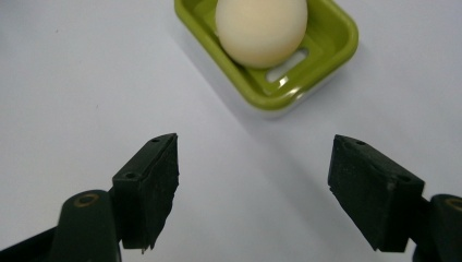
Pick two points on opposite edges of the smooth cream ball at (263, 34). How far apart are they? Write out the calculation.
True size ≈ 6.3 cm
Edges: (217, 34), (303, 34)
Apparent size = 303 - 217 = 86 px
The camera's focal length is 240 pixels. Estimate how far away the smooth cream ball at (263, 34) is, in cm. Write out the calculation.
Distance from the camera = focal length · true size / apparent size = 240 · 6.3 / 86 = 17.6 cm
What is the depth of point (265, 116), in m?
0.190
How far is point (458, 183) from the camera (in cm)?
16.3
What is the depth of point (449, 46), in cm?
18.2
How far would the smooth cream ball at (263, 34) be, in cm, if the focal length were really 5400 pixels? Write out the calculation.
Distance from the camera = focal length · true size / apparent size = 5400 · 6.3 / 86 = 395.6 cm
